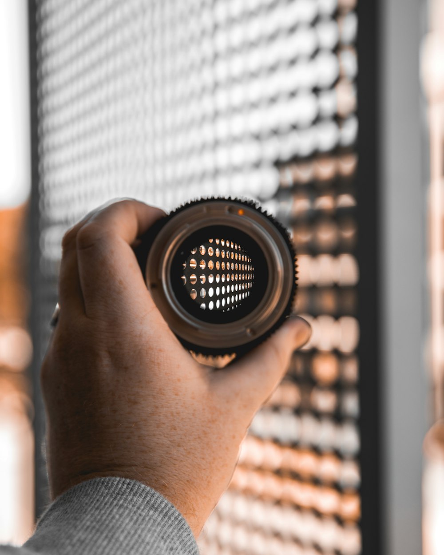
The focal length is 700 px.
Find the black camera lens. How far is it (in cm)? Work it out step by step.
Position in the image: (220, 274)
Edge pixels: (168, 215), (270, 334)
Span in pixels = √((270 − 168)² + (334 − 215)²) = 157 px
True span ≈ 6.3 cm
Depth = focal length × true span / span in pixels = 700 × 6.3 / 157 = 28.1 cm
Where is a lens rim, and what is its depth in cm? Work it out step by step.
Position in the image: (272, 293)
Edge pixels: (208, 200), (235, 350)
Span in pixels = √((235 − 208)² + (350 − 200)²) = 152 px
True span ≈ 6.2 cm
Depth = focal length × true span / span in pixels = 700 × 6.2 / 152 = 28.6 cm
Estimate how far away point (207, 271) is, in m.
0.28
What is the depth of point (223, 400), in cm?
27.1
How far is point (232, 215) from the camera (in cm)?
28.2
